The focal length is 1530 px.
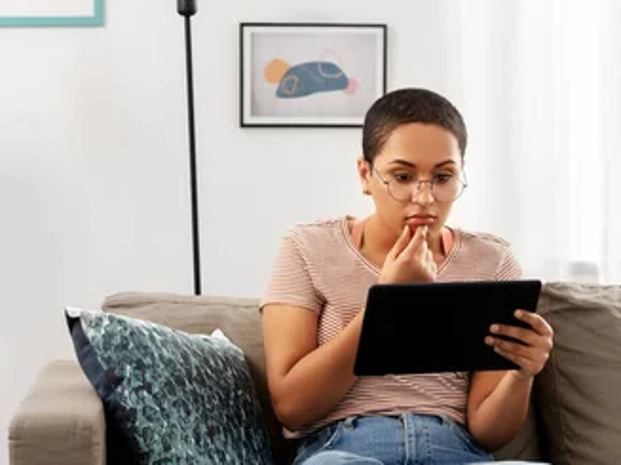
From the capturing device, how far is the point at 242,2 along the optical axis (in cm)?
363

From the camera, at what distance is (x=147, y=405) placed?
2.41 metres

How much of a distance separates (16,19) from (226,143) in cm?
56

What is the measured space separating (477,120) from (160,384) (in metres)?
1.41

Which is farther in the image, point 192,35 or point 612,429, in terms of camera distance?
point 192,35

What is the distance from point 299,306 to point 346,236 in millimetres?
168

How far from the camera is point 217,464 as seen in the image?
8.02 ft

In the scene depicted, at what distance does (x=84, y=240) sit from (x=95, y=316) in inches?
46.0

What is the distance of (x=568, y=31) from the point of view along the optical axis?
3.59m

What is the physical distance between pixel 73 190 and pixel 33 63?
12.2 inches

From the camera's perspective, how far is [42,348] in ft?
11.9

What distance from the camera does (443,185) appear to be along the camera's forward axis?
2552mm

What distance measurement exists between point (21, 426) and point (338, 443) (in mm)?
539

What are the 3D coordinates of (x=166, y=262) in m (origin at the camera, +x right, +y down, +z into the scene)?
(-0.34, 0.07, 3.64)

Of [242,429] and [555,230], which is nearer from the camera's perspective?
[242,429]

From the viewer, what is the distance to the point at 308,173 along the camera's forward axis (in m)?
3.64

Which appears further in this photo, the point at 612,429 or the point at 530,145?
the point at 530,145

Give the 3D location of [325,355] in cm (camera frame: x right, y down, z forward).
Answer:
(2, 20, 246)

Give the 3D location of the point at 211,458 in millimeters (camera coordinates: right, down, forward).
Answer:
(-157, 360, 2445)

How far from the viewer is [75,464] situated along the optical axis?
2223 mm

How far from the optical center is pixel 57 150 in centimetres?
363
